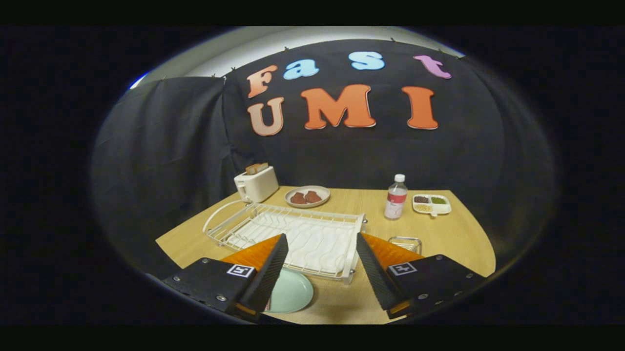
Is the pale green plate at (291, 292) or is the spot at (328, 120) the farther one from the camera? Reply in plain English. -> It would be the spot at (328, 120).
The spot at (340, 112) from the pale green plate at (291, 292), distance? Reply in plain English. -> I'd say 827mm.
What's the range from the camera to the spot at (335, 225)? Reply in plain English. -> It's 477mm away.
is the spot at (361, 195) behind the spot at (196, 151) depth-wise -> No
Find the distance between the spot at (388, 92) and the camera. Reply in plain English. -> Approximately 588mm.
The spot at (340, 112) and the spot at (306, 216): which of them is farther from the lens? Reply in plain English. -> That would be the spot at (340, 112).
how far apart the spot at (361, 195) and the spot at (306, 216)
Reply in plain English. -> Roughly 273mm in a straight line.
